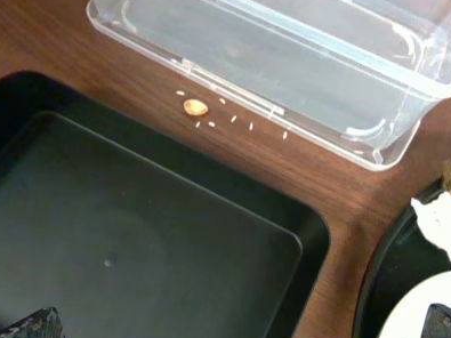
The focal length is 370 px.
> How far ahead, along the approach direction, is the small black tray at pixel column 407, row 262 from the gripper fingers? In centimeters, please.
approximately 16.7 centimeters
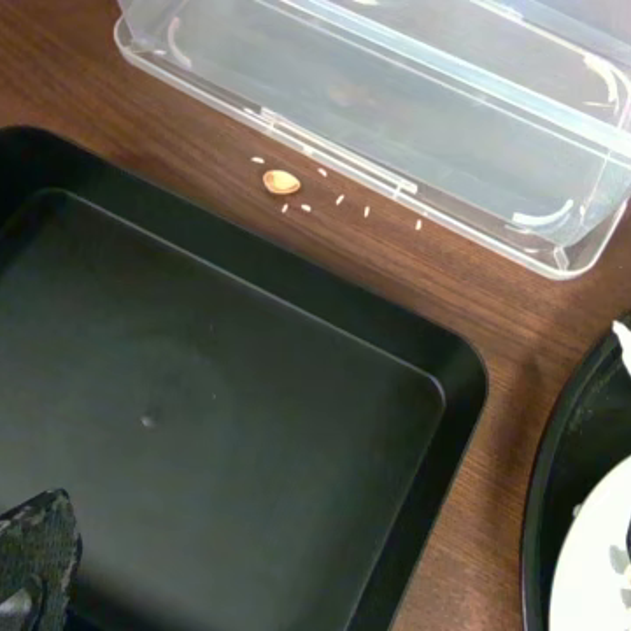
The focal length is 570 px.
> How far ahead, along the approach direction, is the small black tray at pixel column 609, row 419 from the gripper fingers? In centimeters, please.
approximately 16.7 centimeters
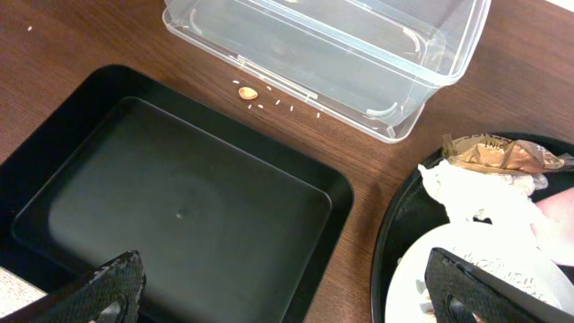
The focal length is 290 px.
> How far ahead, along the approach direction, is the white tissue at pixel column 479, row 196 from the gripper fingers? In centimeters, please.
approximately 16.1 centimeters
